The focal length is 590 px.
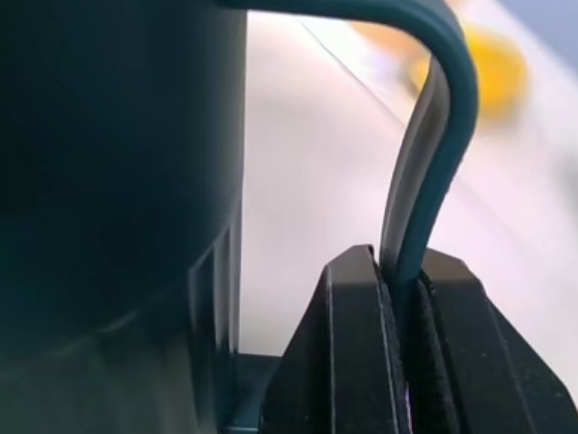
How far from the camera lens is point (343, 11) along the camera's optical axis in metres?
0.060

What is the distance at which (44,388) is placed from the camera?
0.068 metres

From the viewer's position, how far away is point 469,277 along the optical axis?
0.076m

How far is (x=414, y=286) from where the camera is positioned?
0.077 meters

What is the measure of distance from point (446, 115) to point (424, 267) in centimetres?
2.3

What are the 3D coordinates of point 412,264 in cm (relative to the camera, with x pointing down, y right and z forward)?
(0.6, 1.6, 7.5)

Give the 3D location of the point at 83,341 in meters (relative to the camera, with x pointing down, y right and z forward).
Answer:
(0.014, -0.023, 0.067)

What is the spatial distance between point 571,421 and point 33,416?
60 millimetres

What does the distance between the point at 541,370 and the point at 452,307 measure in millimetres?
12

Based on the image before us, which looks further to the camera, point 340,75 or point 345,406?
point 340,75

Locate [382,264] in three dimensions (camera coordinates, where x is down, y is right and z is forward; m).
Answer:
(0.006, 0.013, 0.080)

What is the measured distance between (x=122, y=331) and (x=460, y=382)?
0.127ft

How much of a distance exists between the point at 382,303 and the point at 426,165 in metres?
0.017

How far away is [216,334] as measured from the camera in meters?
0.085

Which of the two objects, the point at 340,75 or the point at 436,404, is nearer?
the point at 436,404

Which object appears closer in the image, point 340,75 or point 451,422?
point 451,422

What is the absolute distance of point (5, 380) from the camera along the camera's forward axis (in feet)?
0.212

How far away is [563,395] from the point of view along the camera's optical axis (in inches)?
2.40

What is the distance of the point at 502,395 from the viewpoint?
6.0 cm

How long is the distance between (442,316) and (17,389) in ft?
0.161

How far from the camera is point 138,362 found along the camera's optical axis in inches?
2.89
